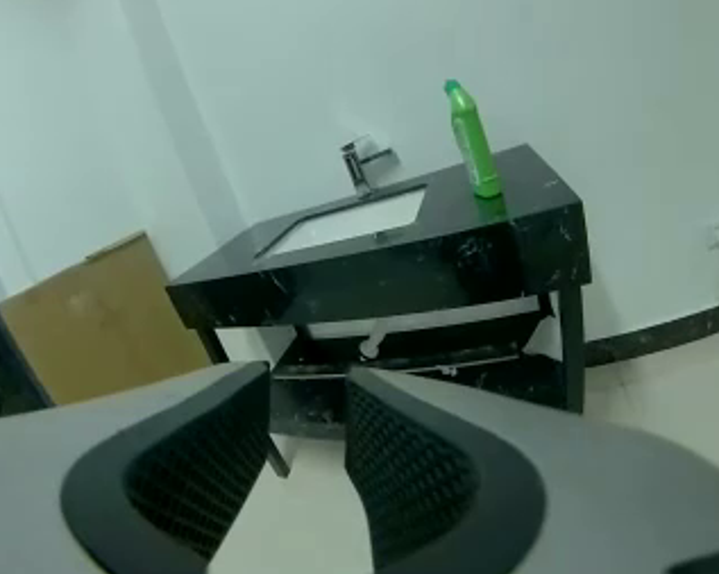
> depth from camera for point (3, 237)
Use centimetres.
71.5 cm
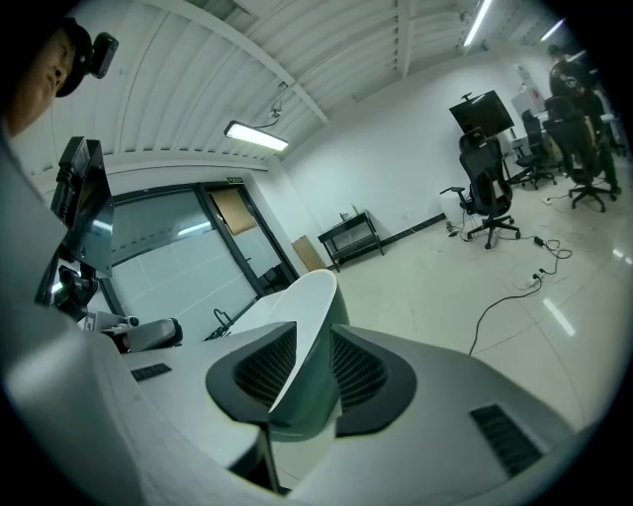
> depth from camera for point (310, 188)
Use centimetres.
304.8 cm
